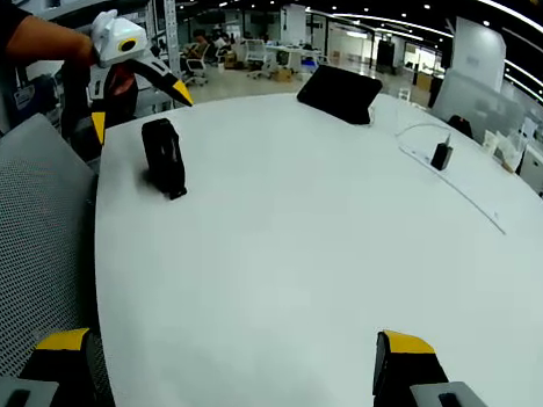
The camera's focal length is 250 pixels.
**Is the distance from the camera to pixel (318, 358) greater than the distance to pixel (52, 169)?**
no

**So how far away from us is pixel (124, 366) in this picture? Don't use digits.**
thirteen centimetres

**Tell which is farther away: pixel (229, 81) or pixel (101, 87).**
pixel (229, 81)

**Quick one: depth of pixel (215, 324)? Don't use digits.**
eighteen centimetres

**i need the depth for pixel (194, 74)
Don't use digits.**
four hundred one centimetres

